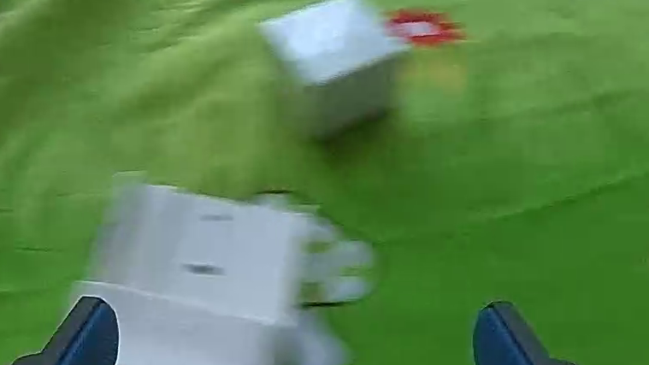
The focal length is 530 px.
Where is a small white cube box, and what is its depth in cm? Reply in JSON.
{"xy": [333, 66], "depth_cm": 19.1}
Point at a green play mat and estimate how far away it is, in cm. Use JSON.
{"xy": [517, 168], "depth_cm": 20.7}
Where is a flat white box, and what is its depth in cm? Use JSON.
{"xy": [201, 305], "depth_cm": 14.9}
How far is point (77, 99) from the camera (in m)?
0.222
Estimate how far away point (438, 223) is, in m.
0.192
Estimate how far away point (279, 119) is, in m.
0.219
